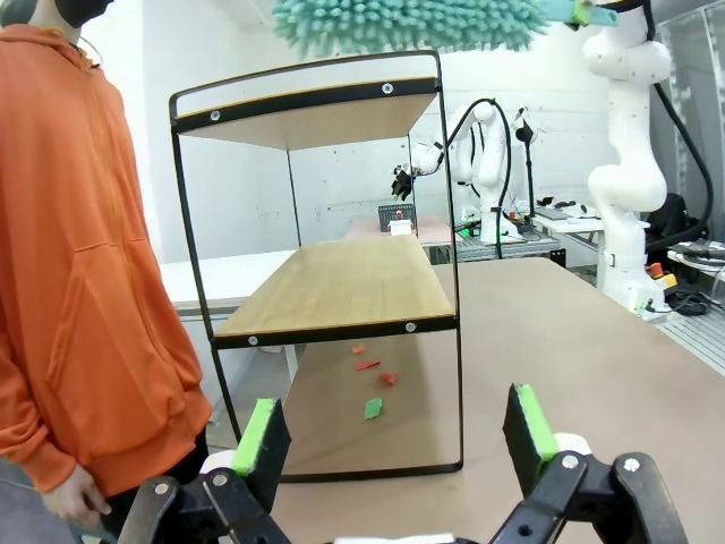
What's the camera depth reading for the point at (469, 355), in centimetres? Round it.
Its depth is about 59 centimetres.
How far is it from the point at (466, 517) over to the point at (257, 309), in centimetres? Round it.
26 centimetres or so.
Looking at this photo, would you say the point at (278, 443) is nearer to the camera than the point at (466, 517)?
yes
